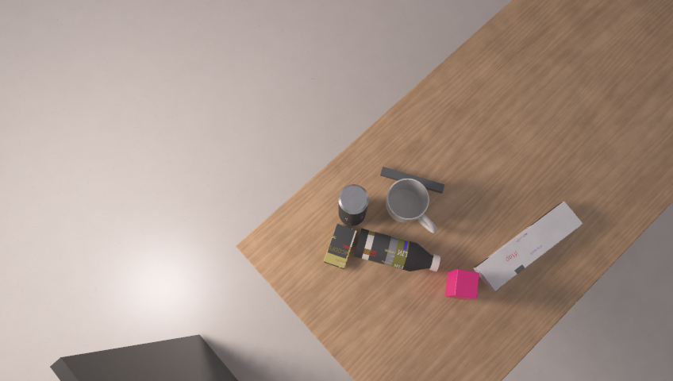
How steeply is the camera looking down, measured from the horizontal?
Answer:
77 degrees
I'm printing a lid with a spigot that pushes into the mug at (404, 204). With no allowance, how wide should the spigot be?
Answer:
74 mm
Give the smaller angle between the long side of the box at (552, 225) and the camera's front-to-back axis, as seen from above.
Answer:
56 degrees
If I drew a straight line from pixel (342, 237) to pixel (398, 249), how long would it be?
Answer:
113 mm
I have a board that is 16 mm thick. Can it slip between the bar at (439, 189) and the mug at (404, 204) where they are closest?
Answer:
no
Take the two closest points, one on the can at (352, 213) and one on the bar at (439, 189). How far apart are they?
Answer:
68 mm
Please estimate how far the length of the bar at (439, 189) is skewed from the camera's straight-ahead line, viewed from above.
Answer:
71 degrees
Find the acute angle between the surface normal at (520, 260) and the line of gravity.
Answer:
0 degrees
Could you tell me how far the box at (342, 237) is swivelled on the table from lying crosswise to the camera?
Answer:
71 degrees
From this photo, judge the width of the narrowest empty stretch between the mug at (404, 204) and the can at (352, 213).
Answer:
38 mm
